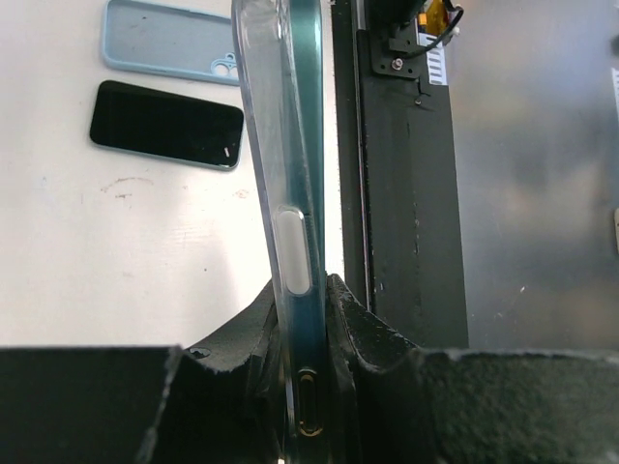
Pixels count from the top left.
Depth reading at the spot at pixel (362, 27)?
A. 800 millimeters
B. 163 millimeters
C. 276 millimeters
D. 470 millimeters
Answer: D. 470 millimeters
How far is the spot at pixel (396, 20) from where the picture was taken?
A. 254 millimeters
B. 466 millimeters
Answer: B. 466 millimeters
What depth does the camera see the spot at pixel (499, 230) at?
A. 343 millimeters
B. 504 millimeters
Answer: B. 504 millimeters
How far is the spot at pixel (575, 198) to the spot at pixel (136, 160)?
A. 4179 millimeters
B. 589 millimeters
C. 1132 millimeters
D. 2175 millimeters
Answer: B. 589 millimeters
Pick the nearer of the spot at pixel (164, 340) and the spot at pixel (575, 198).
A. the spot at pixel (575, 198)
B. the spot at pixel (164, 340)
Answer: B. the spot at pixel (164, 340)
Q: distance between the spot at pixel (362, 27) and the spot at pixel (499, 230)?
A. 178 millimeters
B. 317 millimeters
C. 56 millimeters
D. 100 millimeters
Answer: B. 317 millimeters
